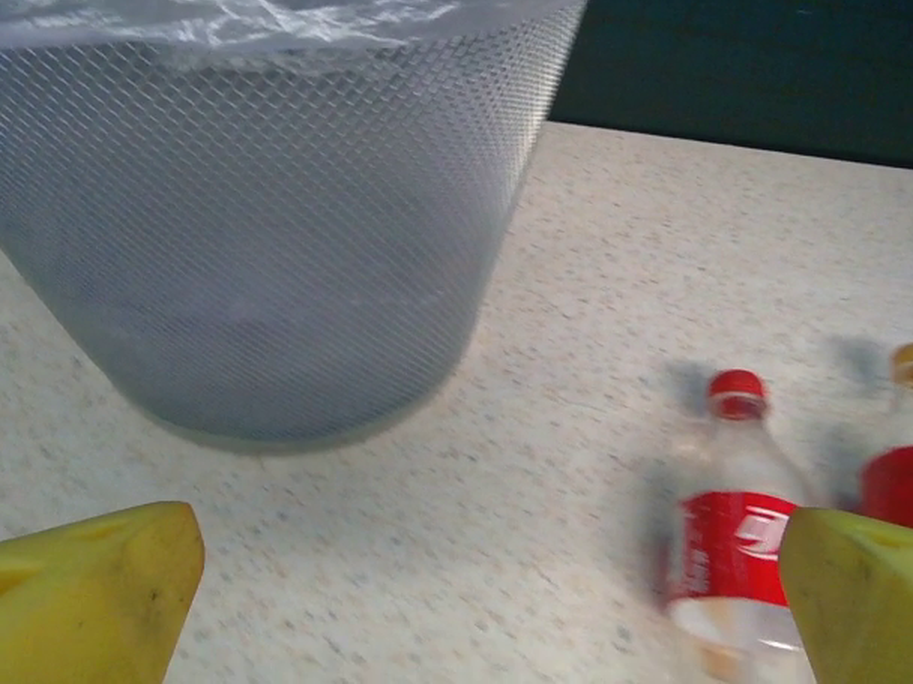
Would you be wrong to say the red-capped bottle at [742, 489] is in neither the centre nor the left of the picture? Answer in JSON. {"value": "no"}
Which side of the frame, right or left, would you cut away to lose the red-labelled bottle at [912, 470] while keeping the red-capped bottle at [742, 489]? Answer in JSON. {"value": "right"}
